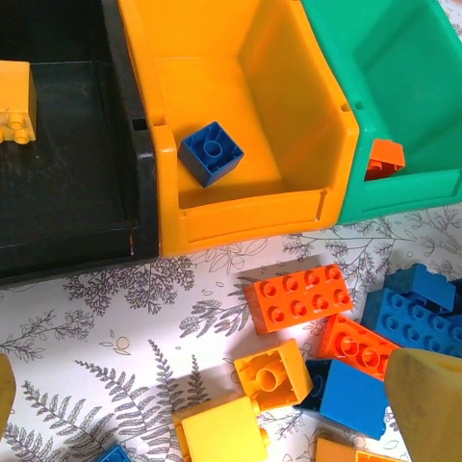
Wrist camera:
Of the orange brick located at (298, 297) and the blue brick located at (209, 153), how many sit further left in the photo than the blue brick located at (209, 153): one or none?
none
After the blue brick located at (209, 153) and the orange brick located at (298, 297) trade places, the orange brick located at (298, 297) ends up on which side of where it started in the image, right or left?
left
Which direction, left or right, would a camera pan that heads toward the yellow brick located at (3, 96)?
left
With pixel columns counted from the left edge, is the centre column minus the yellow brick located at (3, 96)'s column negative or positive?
positive
